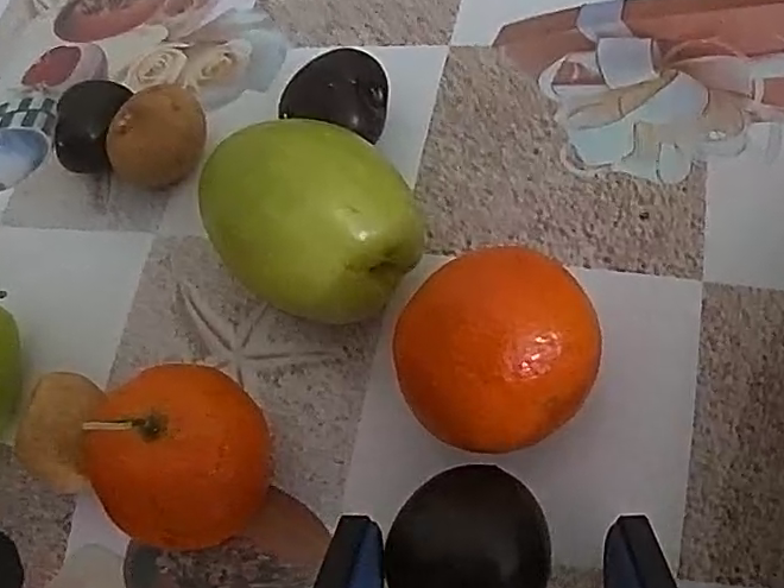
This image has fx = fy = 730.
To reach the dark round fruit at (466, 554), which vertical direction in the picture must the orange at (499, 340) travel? Down
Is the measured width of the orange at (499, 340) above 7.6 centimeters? No
